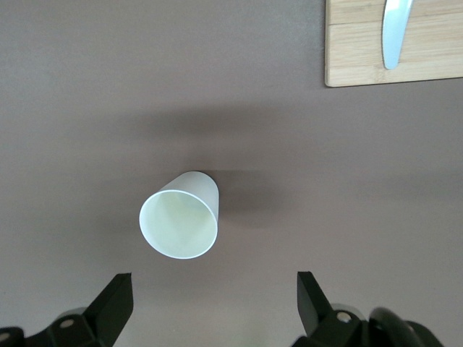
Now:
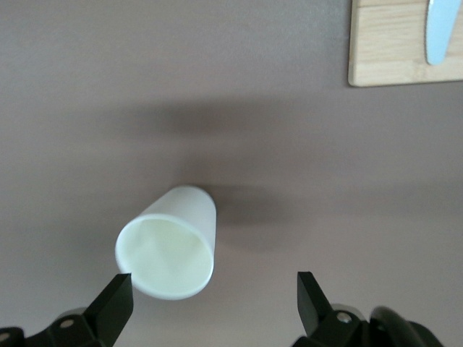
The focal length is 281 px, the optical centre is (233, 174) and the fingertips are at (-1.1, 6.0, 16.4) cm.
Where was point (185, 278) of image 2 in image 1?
[194, 244]
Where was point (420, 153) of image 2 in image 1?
[387, 142]
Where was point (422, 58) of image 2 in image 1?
[380, 64]
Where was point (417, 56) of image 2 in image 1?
[377, 62]
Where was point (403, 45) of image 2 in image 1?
[365, 54]
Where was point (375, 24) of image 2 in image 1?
[343, 38]
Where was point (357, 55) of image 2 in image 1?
[330, 62]
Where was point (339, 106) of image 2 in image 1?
[318, 103]
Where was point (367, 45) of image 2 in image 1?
[337, 54]
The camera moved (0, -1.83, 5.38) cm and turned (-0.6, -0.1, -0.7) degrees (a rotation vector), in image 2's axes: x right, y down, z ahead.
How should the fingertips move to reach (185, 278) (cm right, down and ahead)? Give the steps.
In image 1: (194, 244)
Lens distortion: small
Without the rotation = (194, 244) rotated by (0.6, 0.1, 0.7) degrees = (194, 240)
Shift in y = 240 − 278 = -38 px
Pixels from centre = 240 − 174 = 66 px
Depth = (focal length × move down − pixels from centre × move ahead) / shift = (281 × (-1.83) − 66 × 5.38) / (-38) = (-514.23 − 355.08) / (-38) = -869.31 / (-38) = 22.9 cm
Right of the camera = (x − centre x) × depth / focal length = (185 − 233) × 22.9 / 281 = -3.9 cm
Down from the camera = (y − centre y) × depth / focal length = (278 − 174) × 22.9 / 281 = 8.5 cm
From the fingertips = (right, down, depth) − fingertips = (-3.9, 8.5, 22.9) − (-1.1, 6.0, 16.4) = (-2.8, 2.5, 6.5) cm
Would closing now pinch that exact spot? no
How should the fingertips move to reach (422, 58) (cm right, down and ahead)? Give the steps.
In image 1: (380, 64)
Lens distortion: small
Without the rotation = (380, 64) rotated by (0.6, 0.1, 0.7) degrees = (383, 62)
Shift in x = 383 − 422 = -39 px
Pixels from centre = 383 − 233 = 150 px
Depth = (focal length × move right − pixels from centre × move ahead) / shift = (281 × 0 − 150 × 5.38) / (-39) = (0 − 807) / (-39) = -807 / (-39) = 20.7 cm
Right of the camera ≈ 14.1 cm
Down from the camera ≈ -8.7 cm
From the fingertips = (right, down, depth) − fingertips = (14.1, -8.7, 20.7) − (-1.1, 6.0, 16.4) = (15.2, -14.7, 4.3) cm
Would closing now pinch that exact spot? no
